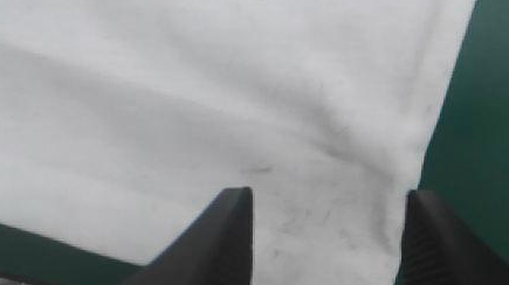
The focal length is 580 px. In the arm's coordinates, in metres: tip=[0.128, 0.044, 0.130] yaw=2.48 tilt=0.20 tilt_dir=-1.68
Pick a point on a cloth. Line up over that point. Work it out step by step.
Cloth: pixel (197, 9)
Spot straight below the gripper: (345, 147)
Offset right in the picture: about -0.045 m
Offset up in the picture: about 0.042 m
Picture right, in the arm's axes = (cos(yaw), sin(yaw)) = (cos(2.48), sin(2.48)) = (-0.789, 0.614)
Picture up, in the arm's axes = (-sin(yaw), cos(yaw)) = (-0.614, -0.789)
Move = offset right * picture right + offset up * picture up = -0.045 * (-0.789, 0.614) + 0.042 * (-0.614, -0.789) = (0.010, -0.061) m
Target = tip + move = (0.128, 0.044) + (0.010, -0.061) = (0.138, -0.017) m
Distance to move = sqrt(0.010^2 + (-0.061)^2) = 0.062 m
Lined up before the move (within 0.02 m)? 0.062 >= 0.02, so no
